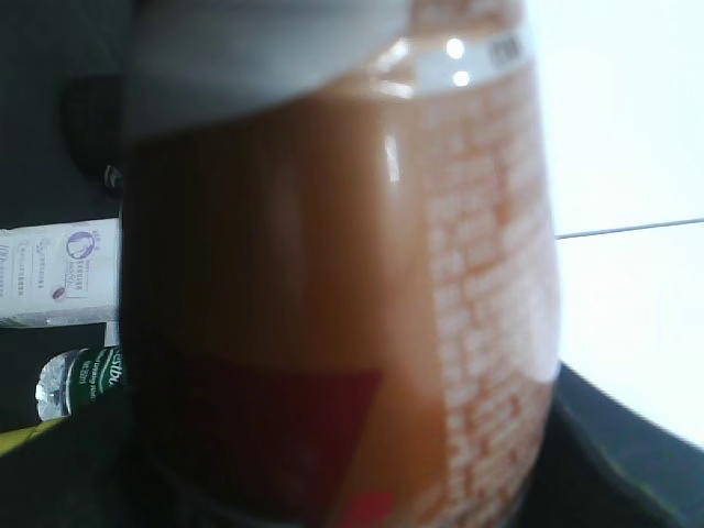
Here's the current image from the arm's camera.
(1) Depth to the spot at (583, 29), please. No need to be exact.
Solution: 52 cm
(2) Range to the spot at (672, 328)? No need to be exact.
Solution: 47 cm
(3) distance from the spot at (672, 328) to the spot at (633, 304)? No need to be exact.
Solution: 4 cm
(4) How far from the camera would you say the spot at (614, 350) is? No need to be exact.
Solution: 47 cm
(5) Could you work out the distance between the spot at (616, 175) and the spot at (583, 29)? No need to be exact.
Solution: 15 cm
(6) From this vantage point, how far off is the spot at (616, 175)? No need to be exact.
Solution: 49 cm
